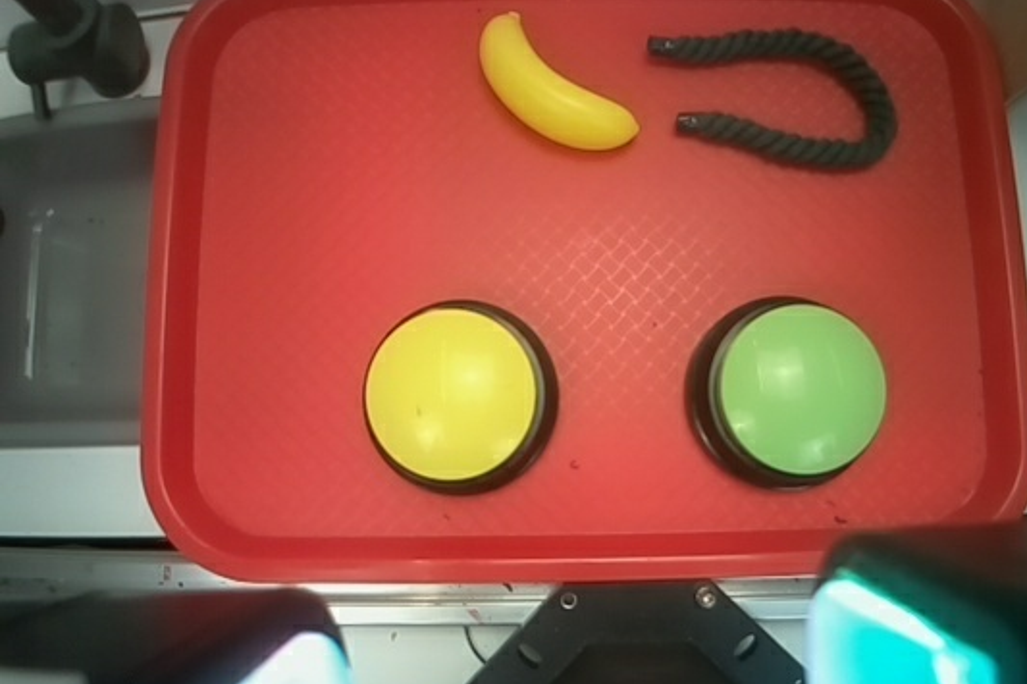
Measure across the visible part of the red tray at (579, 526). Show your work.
Real span ≈ 42.5 cm
Opposite edges: (151, 267), (1022, 261)
Span in the image = √((1022 - 151)² + (267 - 261)²) = 871 px
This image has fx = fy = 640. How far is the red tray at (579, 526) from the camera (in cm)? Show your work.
Distance = focal length × real span / span in the image = 640 × 42.5 / 871 = 31.2 cm
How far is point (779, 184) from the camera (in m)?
0.31
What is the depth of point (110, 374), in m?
0.33
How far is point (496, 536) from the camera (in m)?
0.30
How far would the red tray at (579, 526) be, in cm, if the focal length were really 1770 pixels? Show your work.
Distance = focal length × real span / span in the image = 1770 × 42.5 / 871 = 86.4 cm
